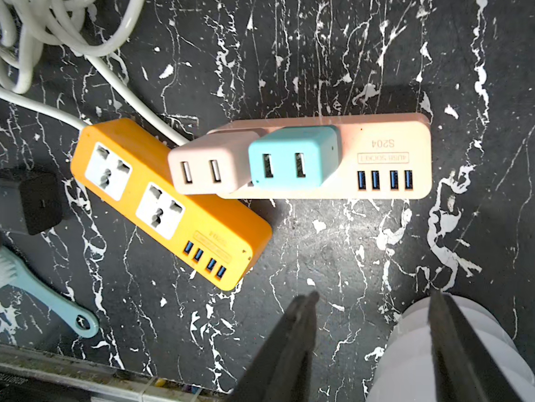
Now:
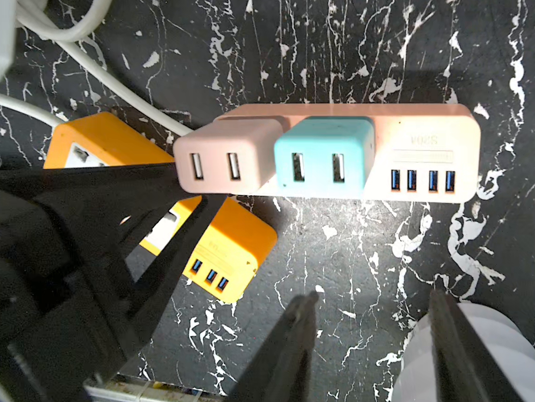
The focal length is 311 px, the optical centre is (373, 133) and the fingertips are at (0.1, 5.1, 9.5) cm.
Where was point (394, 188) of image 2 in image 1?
[361, 188]
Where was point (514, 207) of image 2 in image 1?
[486, 200]
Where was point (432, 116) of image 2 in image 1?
[389, 123]
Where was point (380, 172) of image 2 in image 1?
[347, 173]
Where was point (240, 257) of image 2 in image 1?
[236, 246]
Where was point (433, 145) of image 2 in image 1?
[391, 148]
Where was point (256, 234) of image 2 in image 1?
[252, 225]
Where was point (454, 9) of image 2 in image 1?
[423, 23]
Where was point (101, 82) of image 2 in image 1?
[121, 94]
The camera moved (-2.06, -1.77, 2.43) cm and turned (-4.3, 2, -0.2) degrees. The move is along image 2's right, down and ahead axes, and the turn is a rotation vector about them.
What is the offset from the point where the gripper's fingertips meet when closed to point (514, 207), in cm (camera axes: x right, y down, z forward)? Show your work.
Match in image 1: (486, 200)
Lens distortion: small
Corrected for the turn = (486, 200) rotated by (4.3, -2, 0.2) degrees = (472, 176)
Shift in x = 472 - 514 = -42 px
Pixels from centre = 472 - 373 = 99 px
Depth = (focal length * move right - pixels from centre * move ahead) / shift = (311 * (-2.06) - 99 * 2.43) / (-42) = (-640.66 - 240.57) / (-42) = -881.23 / (-42) = 21.0 cm
Right of the camera ~ 9.6 cm
Down from the camera ~ 4.7 cm
Offset = (right, down, depth) - fingertips = (9.6, 4.7, 21.0) - (0.1, 5.1, 9.5) = (9.5, -0.4, 11.5) cm
Between the fingers? no
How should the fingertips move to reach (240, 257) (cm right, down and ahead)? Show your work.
Match in image 1: (236, 246)
Lens distortion: small
Corrected for the turn = (236, 246) rotated by (4.3, -2, 0.2) degrees = (226, 221)
Shift in y = 221 - 257 = -36 px
Pixels from centre = 221 - 133 = 88 px
Depth = (focal length * move down - pixels from centre * move ahead) / shift = (311 * (-1.77) - 88 * 2.43) / (-36) = (-550.47 - 213.84) / (-36) = -764.31 / (-36) = 21.2 cm
Right of the camera ~ -9.1 cm
Down from the camera ~ 7.9 cm
Offset = (right, down, depth) - fingertips = (-9.1, 7.9, 21.2) - (0.1, 5.1, 9.5) = (-9.2, 2.8, 11.7) cm
Between the fingers? no
